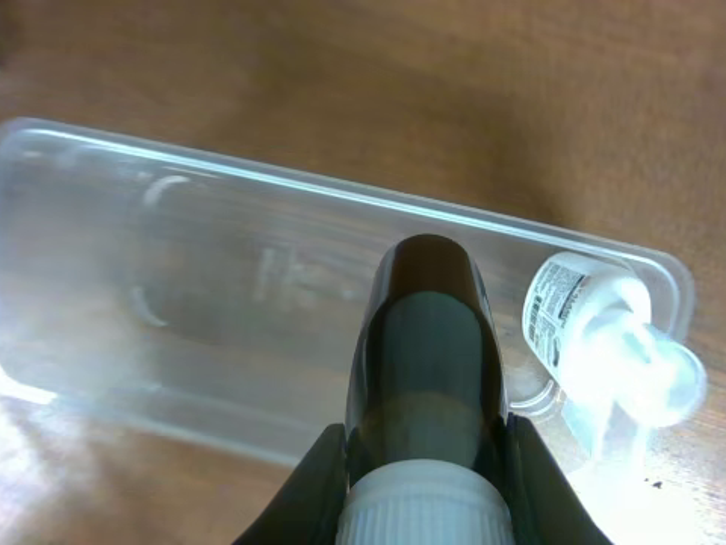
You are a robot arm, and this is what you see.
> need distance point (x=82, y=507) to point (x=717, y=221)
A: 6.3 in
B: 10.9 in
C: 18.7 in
C
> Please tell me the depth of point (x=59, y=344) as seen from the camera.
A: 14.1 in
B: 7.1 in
A
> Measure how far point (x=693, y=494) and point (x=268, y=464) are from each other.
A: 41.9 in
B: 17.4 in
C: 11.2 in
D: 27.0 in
C
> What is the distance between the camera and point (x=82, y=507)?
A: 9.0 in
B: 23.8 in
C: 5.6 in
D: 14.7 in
D
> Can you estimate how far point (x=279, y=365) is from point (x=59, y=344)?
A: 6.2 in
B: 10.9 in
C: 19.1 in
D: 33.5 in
A
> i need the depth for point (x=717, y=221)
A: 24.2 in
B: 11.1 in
B
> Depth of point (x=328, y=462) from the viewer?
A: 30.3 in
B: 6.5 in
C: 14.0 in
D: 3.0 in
D
